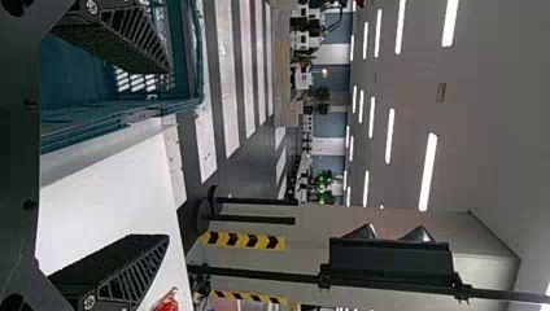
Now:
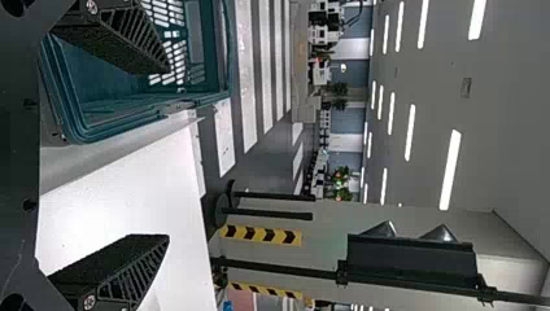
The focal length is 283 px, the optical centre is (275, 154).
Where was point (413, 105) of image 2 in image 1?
[392, 109]
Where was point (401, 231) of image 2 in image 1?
[381, 233]
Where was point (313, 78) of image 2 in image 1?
[295, 83]
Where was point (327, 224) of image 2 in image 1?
[310, 228]
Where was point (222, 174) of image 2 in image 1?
[204, 179]
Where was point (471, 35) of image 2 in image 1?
[444, 42]
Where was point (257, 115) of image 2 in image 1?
[239, 121]
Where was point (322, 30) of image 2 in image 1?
[303, 35]
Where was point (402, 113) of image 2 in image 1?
[382, 117]
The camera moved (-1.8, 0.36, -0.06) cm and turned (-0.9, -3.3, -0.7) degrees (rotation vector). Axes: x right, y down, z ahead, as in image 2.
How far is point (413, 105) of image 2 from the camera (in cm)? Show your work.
Same point in image 1: (392, 109)
Lens distortion: small
Corrected for the turn = (392, 109) rotated by (0.9, 3.3, 0.7) degrees = (413, 105)
Shift in x = 413 - 413 = 0 px, too small to triangulate
Depth by eye: about 597.0 cm
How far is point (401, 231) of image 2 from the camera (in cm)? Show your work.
Same point in image 1: (381, 233)
Lens distortion: small
Corrected for the turn = (381, 233) rotated by (0.9, 3.3, 0.7) degrees = (399, 231)
Shift in x = 399 - 401 = -2 px, too small to triangulate
Depth by eye: about 259.0 cm
